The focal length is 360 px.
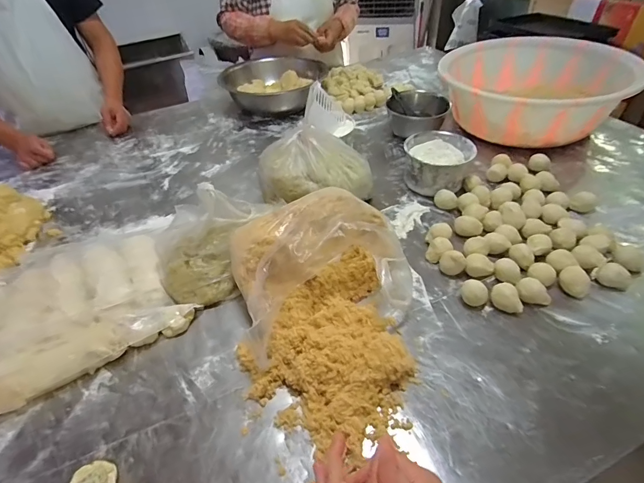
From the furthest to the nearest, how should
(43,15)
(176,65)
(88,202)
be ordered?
(176,65), (43,15), (88,202)

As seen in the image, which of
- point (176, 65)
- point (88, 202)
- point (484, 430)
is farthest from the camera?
point (176, 65)

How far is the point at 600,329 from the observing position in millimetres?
560

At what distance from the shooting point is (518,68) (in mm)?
1215

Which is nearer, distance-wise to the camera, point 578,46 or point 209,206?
point 209,206

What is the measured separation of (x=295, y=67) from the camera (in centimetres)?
125.9

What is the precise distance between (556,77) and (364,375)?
1152mm

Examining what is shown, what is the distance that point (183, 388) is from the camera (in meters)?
0.535

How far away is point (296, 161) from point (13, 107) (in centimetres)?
99.6

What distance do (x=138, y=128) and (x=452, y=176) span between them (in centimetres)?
99.4

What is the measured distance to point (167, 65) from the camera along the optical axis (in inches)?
82.74

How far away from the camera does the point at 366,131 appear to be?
1043 millimetres

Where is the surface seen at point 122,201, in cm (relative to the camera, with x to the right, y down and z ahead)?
(-49.7, -9.9, 89.1)

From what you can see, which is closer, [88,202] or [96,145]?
[88,202]

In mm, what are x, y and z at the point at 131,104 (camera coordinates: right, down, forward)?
(-1072, -771, 2020)

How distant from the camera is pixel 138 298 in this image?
619 mm

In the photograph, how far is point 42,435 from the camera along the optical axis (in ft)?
1.617

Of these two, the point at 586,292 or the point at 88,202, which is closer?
the point at 586,292

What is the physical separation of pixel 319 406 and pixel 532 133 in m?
0.825

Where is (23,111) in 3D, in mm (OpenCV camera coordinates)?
(-926, -403, 1104)

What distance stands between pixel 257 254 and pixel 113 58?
42.57 inches

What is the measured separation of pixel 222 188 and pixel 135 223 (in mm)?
218

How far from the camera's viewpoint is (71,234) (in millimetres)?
813
